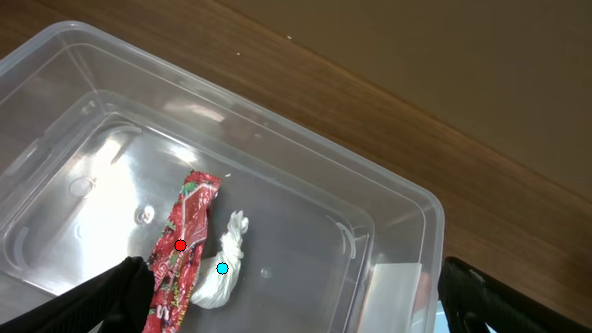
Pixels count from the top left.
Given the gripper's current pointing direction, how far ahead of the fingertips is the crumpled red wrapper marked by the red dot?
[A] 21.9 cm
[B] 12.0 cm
[B]
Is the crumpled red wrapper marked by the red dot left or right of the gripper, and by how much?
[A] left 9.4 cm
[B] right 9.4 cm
[A]
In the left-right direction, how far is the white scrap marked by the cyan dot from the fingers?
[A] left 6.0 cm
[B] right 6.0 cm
[A]
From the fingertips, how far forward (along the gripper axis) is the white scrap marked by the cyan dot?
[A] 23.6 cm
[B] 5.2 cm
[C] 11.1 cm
[C]
